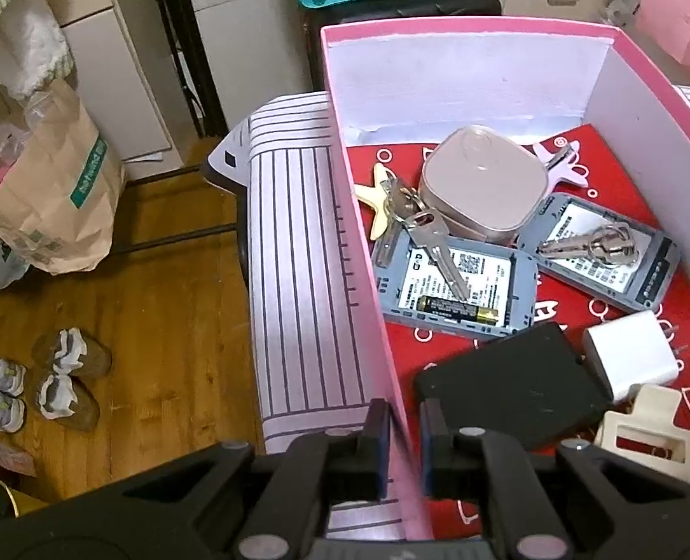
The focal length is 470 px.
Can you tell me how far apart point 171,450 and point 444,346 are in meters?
0.834

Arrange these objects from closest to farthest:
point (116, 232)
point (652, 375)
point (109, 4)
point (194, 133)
point (652, 375), point (109, 4), point (116, 232), point (194, 133)

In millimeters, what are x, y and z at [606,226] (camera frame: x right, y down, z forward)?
(162, -35, 264)

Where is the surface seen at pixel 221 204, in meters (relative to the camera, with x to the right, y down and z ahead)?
(-0.321, -0.196, 1.193)

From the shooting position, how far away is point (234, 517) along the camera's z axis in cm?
7.6

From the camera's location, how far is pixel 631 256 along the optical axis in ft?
0.809

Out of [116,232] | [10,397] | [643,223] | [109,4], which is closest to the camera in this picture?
[643,223]

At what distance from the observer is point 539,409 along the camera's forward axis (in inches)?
8.21

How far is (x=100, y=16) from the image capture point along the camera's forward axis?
0.841 metres

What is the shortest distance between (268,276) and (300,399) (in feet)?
0.271

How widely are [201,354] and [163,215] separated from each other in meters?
0.421

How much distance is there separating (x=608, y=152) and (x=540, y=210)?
8.5 cm

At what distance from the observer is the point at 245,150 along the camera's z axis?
0.407m

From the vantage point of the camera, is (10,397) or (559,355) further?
(10,397)

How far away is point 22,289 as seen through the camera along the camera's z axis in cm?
115.2

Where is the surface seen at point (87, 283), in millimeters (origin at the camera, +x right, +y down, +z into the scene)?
(-693, 2, 1138)

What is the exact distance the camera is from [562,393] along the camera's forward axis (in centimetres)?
21.2

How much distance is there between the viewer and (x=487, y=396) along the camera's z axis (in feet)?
0.712

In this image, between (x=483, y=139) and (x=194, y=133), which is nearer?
(x=483, y=139)

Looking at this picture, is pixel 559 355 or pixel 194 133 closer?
pixel 559 355

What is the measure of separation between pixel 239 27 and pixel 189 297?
2.024 feet

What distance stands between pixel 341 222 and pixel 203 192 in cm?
100.9

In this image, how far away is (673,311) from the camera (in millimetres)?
233
